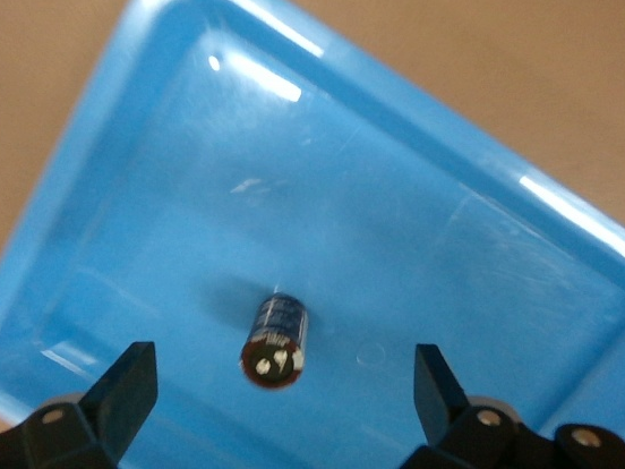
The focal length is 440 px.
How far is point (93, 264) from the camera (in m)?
0.245
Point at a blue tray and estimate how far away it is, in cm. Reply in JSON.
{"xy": [84, 210], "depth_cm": 22.9}
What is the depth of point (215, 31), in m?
0.217
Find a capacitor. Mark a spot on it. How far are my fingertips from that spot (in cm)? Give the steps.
Where the fingertips would meet: pixel (285, 368), depth ≈ 16.4 cm
Capacitor: pixel (276, 339), depth ≈ 20.3 cm
Ahead = object depth − fingertip depth = 20.3 − 16.4 = 3.9 cm
Right of the fingertips ≈ -0.6 cm
Down from the fingertips ≈ 0.1 cm
Total distance = √(ahead² + right² + down²) = √(3.9² + (-0.6)² + 0.1²) = 3.9 cm
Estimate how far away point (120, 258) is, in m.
0.244
